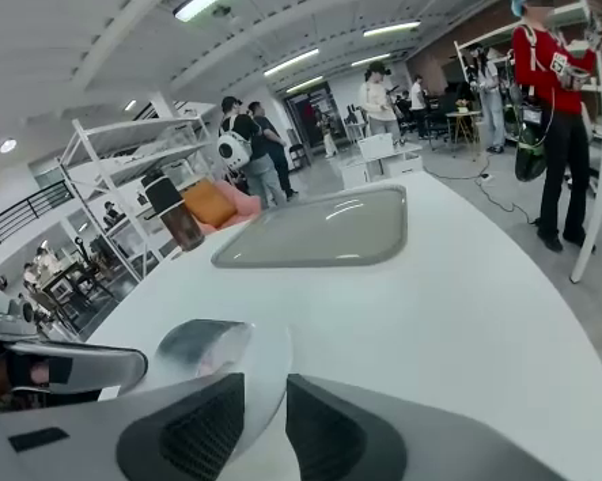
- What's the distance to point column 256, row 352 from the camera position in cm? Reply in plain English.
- 17.8 centimetres from the camera.
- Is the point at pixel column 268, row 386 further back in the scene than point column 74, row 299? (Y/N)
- N
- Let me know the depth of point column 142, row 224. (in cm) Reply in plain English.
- Maybe 157.4 centimetres.
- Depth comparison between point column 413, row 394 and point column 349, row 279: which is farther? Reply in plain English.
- The more distant is point column 349, row 279.
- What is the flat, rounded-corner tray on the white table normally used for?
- Carrying or holding items
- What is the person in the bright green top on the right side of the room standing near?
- Shelves, but the top is red.
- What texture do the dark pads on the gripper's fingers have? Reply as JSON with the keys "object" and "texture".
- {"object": "gripper finger pads", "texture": "ridged"}
